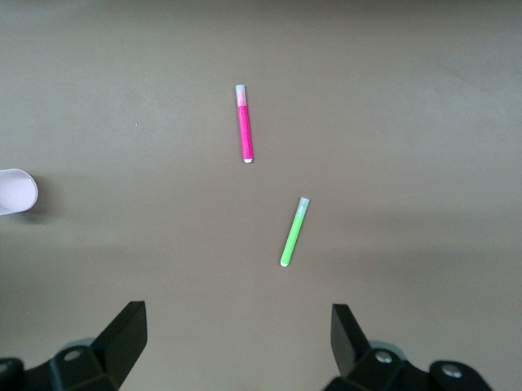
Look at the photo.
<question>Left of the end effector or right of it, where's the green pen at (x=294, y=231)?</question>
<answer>Right</answer>
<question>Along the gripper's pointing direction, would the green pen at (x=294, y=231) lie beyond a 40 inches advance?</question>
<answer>No</answer>
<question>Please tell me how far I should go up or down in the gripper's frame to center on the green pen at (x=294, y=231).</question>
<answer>Down 0.051 meters</answer>
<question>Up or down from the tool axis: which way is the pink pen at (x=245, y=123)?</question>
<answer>Up</answer>
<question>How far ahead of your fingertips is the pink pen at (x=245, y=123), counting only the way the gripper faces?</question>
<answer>Roughly 0.400 meters</answer>
